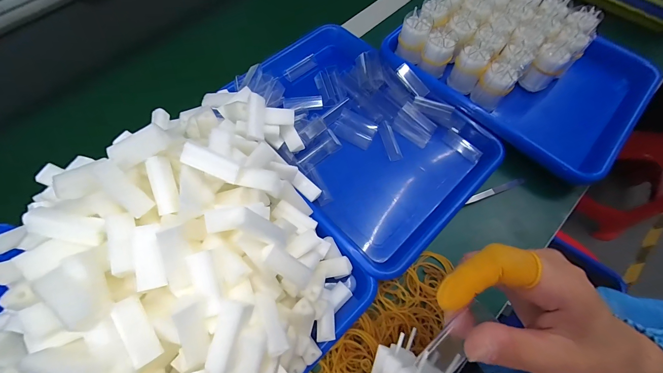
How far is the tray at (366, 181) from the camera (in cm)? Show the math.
Endpoints: (265, 60), (449, 221)
Physical size ~ 33.4 cm
Size in pixels = sqrt((449 - 265)**2 + (221 - 60)**2) = 244 px
Focal length ~ 290 px
Distance from the camera = focal length * physical size / size in pixels = 290 * 33.4 / 244 = 39.7 cm
